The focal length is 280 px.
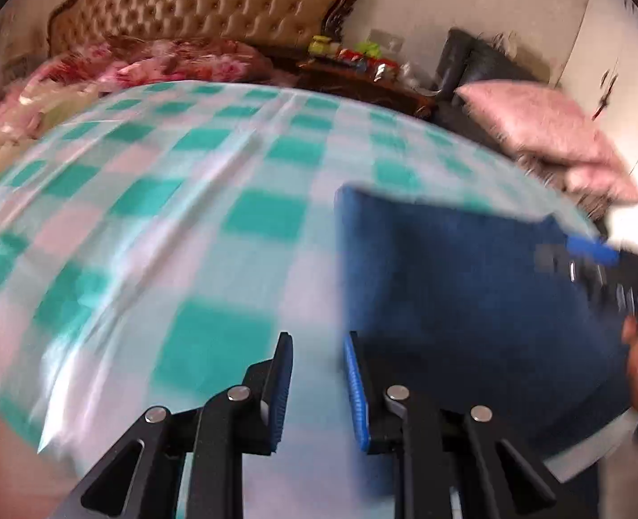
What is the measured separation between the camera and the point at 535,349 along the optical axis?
0.476 feet

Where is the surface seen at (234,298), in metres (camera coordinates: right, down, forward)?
(-0.048, 0.022, 0.151)

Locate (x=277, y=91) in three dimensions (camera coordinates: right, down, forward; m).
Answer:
(-0.077, -0.317, 0.447)

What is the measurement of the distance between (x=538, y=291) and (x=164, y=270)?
29.1 cm

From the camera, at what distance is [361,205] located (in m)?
0.193

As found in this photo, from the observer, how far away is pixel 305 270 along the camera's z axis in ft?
0.571

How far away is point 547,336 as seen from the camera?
152mm

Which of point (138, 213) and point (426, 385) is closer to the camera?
point (426, 385)

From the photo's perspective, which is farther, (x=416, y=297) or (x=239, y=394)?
(x=416, y=297)

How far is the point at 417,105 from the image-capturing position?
3.107ft

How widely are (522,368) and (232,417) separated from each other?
0.177 metres

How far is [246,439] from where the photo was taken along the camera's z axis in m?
0.060

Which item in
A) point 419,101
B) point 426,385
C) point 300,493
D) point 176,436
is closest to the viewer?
point 176,436

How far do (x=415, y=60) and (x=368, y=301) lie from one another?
59.87 inches

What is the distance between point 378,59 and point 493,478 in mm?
1360

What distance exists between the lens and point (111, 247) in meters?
0.155

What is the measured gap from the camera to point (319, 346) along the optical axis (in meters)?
0.142

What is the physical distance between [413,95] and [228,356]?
1.144 metres

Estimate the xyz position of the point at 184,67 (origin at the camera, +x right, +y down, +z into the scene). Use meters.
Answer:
(-0.391, -0.571, 0.594)

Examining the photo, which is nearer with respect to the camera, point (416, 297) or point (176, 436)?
point (176, 436)

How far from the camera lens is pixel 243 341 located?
135mm

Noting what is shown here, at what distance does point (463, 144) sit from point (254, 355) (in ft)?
1.785

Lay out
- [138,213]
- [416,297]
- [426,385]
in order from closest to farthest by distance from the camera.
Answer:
[426,385] < [416,297] < [138,213]
